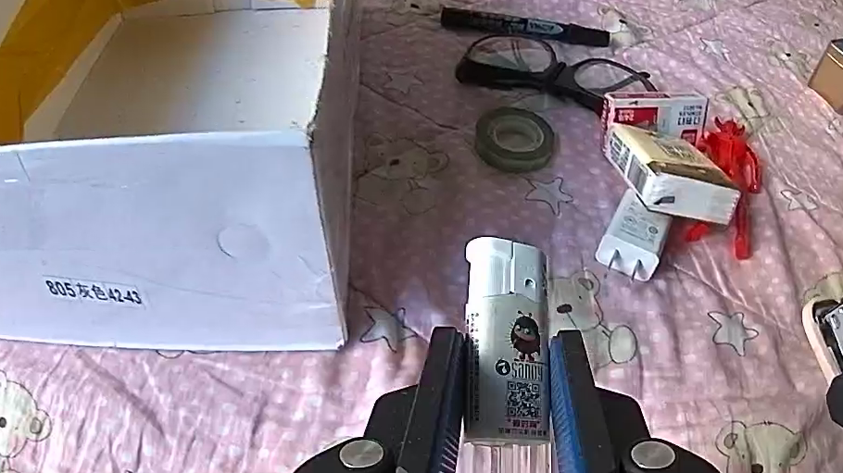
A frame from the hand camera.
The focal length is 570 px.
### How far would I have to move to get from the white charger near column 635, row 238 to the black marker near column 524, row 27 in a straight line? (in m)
I get 0.219 m.

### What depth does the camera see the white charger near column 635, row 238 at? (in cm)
The depth is 28.2 cm.

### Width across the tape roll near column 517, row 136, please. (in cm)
Just about 4.9 cm.

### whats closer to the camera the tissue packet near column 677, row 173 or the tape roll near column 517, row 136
The tissue packet, I think.

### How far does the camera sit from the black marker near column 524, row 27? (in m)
I'd say 0.430 m.

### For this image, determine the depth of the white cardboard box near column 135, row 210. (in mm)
Approximately 159 mm.

